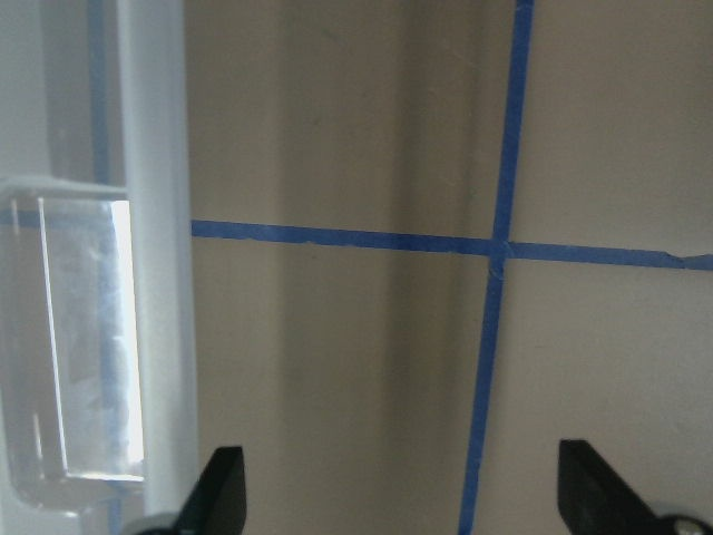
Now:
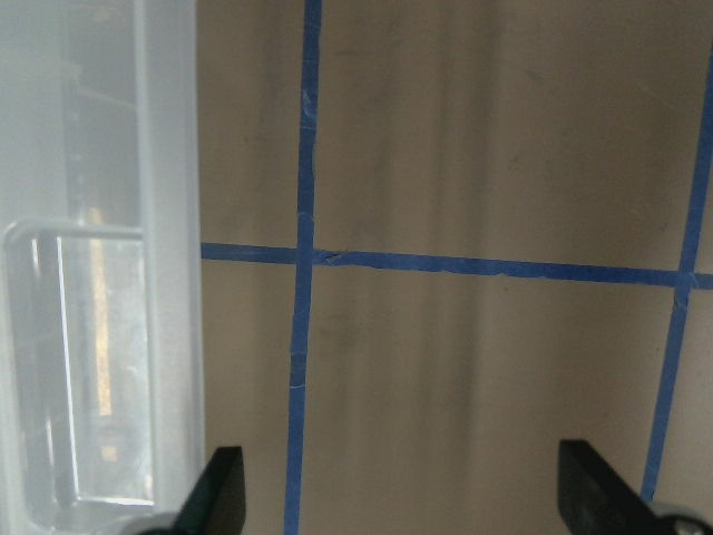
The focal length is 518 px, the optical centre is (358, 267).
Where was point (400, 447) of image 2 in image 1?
[217, 419]
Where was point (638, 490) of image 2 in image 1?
[464, 465]
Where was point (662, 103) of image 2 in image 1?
[466, 62]
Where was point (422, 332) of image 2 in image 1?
[232, 302]
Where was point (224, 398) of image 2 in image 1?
[35, 368]
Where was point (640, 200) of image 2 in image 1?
[447, 165]
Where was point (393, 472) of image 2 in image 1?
[212, 444]
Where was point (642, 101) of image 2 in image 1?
[444, 61]
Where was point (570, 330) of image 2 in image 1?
[383, 300]
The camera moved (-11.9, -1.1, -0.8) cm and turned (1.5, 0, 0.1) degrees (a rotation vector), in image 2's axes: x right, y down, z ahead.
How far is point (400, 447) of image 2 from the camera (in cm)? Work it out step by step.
Match in image 1: (217, 419)
Lens distortion: small
Without the rotation = (217, 419) rotated by (-1.5, 0, -0.1) degrees = (216, 434)
Disparity in x = 216 - 400 = -184 px
Pixels from centre = 216 - 358 = -142 px
Depth = (focal length · move right - pixels from centre · move ahead) / disparity = (518 · (-11.9) - (-142) · (-0.8)) / (-184) = (-6164.2 - 113.6) / (-184) = -6277.8 / (-184) = 34.1 cm
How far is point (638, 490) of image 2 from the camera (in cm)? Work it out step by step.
Match in image 1: (464, 465)
Lens distortion: small
Without the rotation = (464, 465) rotated by (-1.5, 0, -0.1) degrees = (465, 481)
Disparity in x = 465 - 638 = -173 px
Pixels from centre = 465 - 358 = 107 px
Depth = (focal length · move right - pixels from centre · move ahead) / disparity = (518 · (-11.9) - 107 · (-0.8)) / (-173) = (-6164.2 - (-85.6)) / (-173) = -6078.6 / (-173) = 35.1 cm
